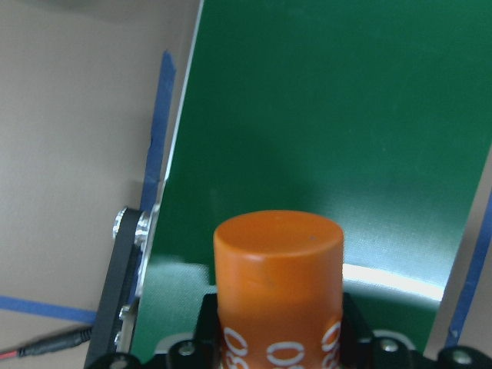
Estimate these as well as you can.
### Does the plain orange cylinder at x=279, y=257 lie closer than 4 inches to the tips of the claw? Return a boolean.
true

